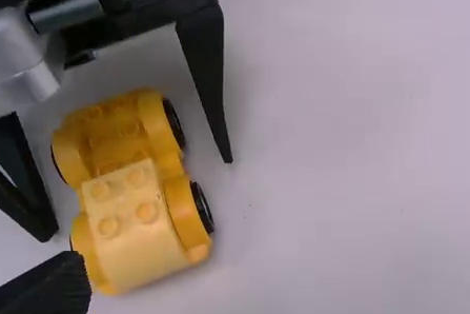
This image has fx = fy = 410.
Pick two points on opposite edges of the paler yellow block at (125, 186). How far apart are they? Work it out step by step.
Actual size ≈ 9.2 cm
Edges: (95, 105), (159, 278)
Size in pixels = √((159 - 95)² + (278 - 105)²) = 184 px
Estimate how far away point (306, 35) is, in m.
0.256
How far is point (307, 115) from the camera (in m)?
0.235
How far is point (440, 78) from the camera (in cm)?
24.5
